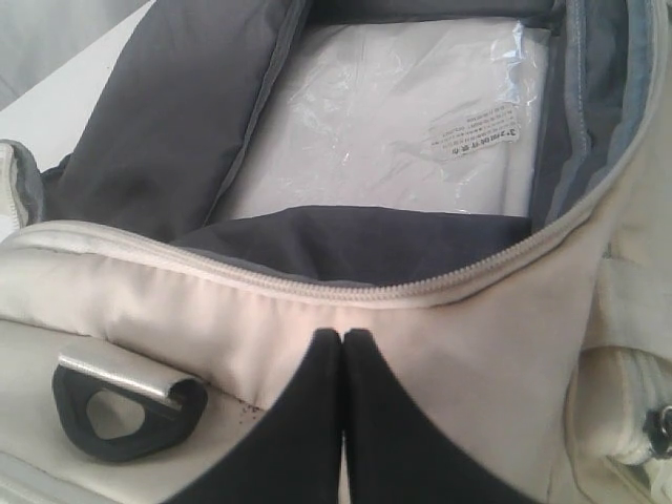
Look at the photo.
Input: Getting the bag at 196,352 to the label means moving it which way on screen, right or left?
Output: right
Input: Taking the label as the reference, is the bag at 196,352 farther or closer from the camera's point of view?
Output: closer
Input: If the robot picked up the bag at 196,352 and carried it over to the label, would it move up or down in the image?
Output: up
